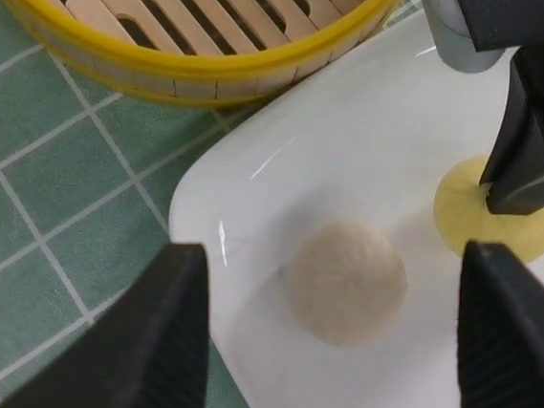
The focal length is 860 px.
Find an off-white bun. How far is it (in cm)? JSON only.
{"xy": [347, 284], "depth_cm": 35.7}
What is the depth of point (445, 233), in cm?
39.2
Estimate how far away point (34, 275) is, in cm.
38.8
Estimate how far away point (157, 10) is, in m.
0.405
